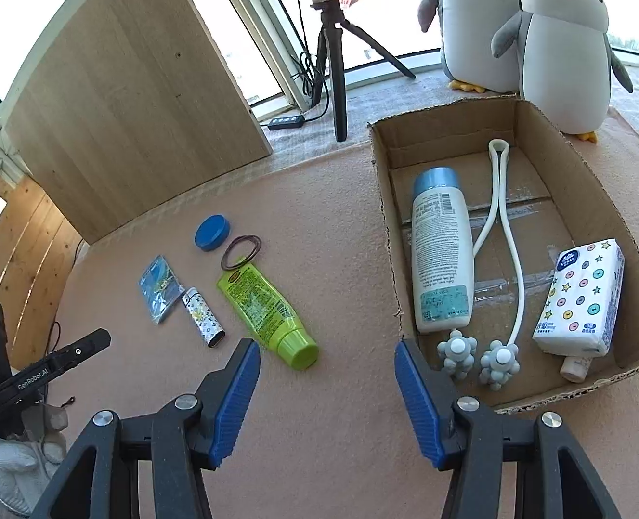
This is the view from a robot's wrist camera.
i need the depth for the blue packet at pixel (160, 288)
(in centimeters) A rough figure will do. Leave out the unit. 35
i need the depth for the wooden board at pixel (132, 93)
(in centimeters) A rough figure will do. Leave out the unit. 34
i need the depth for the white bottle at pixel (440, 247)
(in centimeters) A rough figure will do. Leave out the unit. 19
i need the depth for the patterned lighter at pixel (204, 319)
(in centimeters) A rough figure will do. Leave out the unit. 28
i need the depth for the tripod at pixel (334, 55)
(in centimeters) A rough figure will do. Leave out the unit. 31
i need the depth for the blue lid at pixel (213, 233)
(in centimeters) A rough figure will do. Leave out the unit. 35
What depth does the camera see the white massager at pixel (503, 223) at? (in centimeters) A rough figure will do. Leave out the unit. 21
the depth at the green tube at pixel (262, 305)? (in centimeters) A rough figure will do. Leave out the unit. 26
